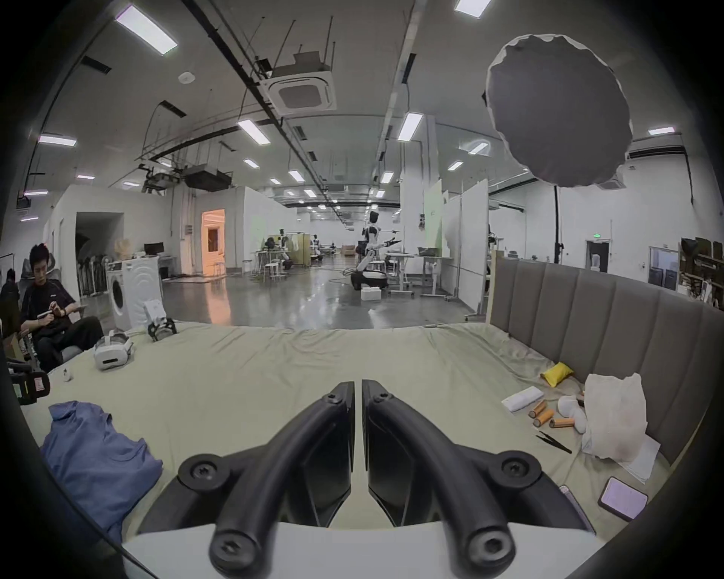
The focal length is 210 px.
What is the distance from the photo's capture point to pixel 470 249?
2744 mm

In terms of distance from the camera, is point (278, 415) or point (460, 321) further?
point (460, 321)

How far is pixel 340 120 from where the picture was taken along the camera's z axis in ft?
16.520

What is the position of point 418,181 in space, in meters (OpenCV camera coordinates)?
(1.580, -3.067, 5.427)

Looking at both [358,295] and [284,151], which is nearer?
[358,295]

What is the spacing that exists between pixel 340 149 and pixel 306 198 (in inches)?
82.60

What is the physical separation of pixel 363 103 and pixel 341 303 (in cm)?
513.5

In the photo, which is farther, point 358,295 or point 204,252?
point 204,252

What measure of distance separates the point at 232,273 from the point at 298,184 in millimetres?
3880

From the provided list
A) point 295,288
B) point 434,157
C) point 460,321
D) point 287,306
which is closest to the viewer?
point 460,321

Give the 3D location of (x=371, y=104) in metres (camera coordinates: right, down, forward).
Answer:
(0.231, -4.843, 4.203)

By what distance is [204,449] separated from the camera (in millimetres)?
265

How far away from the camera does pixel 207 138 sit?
326.3 cm

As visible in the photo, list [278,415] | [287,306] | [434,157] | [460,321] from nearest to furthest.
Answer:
[278,415] → [460,321] → [287,306] → [434,157]

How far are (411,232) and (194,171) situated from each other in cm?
671.1

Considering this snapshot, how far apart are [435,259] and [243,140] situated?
21.637 ft

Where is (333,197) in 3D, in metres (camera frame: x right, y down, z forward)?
(-1.045, -3.366, 7.269)

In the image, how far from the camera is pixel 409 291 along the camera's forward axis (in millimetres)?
3748

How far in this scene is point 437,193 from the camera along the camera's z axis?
11.506ft

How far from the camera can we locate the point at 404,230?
18.639 ft

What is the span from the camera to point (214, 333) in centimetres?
82.6

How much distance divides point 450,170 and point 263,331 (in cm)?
786.0

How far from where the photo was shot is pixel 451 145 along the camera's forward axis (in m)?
5.430
